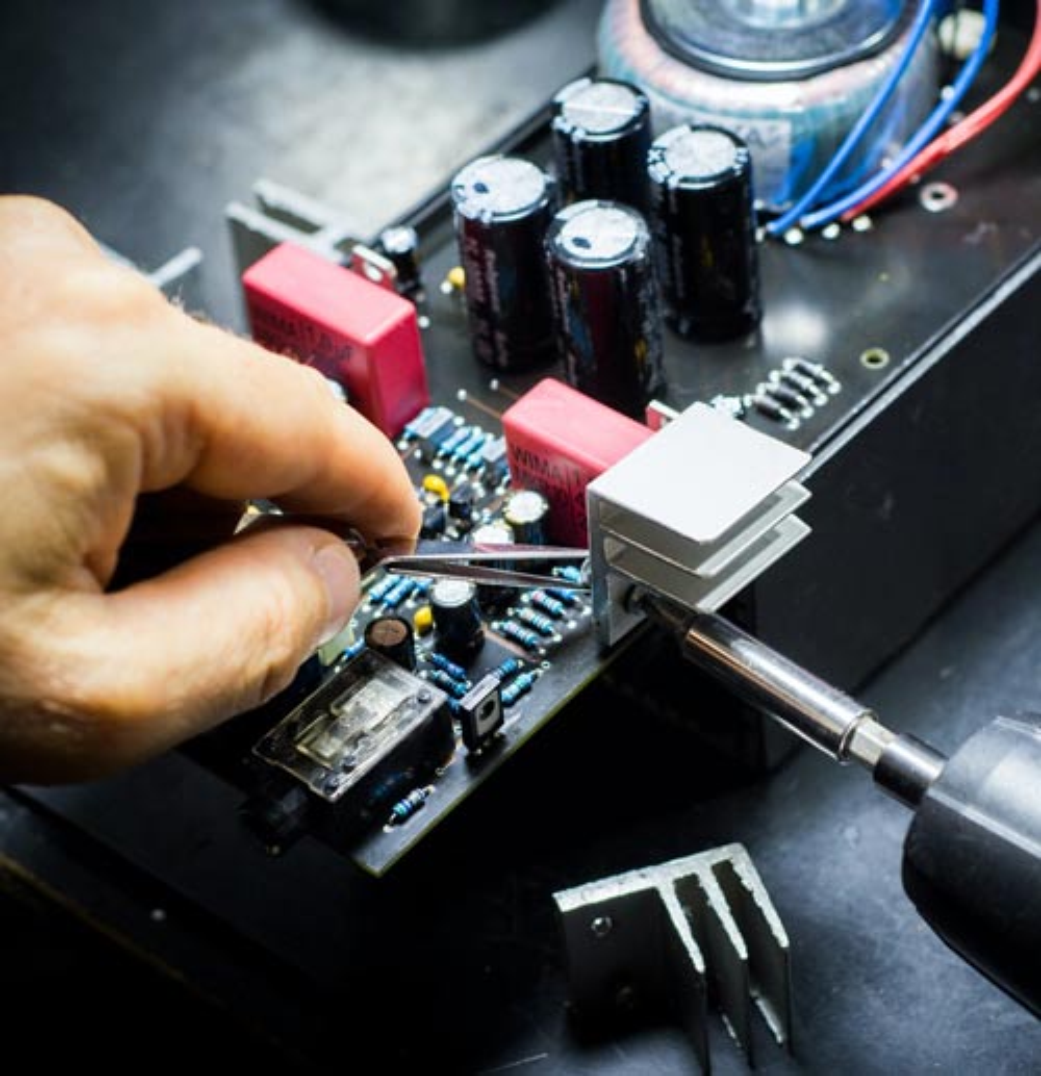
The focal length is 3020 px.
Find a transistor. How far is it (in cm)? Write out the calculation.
Location: (481, 712)
Endpoints: (471, 750), (492, 675)
Apparent size = √((492 - 471)² + (750 - 675)²) = 78 px
True size ≈ 1.2 cm
Depth = focal length · true size / apparent size = 3020 · 1.2 / 78 = 46.5 cm
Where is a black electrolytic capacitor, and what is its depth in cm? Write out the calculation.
Location: (704, 232)
Endpoints: (694, 125), (717, 338)
Apparent size = √((717 - 694)² + (338 - 125)²) = 214 px
True size ≈ 3.7 cm
Depth = focal length · true size / apparent size = 3020 · 3.7 / 214 = 52.2 cm
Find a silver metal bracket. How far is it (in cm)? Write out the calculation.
Location: (692, 517)
Endpoints: (594, 590), (790, 446)
Apparent size = √((790 - 594)² + (590 - 446)²) = 243 px
True size ≈ 3.8 cm
Depth = focal length · true size / apparent size = 3020 · 3.8 / 243 = 47.2 cm
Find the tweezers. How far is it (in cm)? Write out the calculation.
Location: (454, 556)
Endpoints: (255, 523), (588, 577)
Apparent size = √((588 - 255)² + (577 - 523)²) = 337 px
True size ≈ 5.5 cm
Depth = focal length · true size / apparent size = 3020 · 5.5 / 337 = 49.3 cm
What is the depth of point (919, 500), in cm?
52.8
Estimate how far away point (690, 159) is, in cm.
51.2
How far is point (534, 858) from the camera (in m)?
0.52
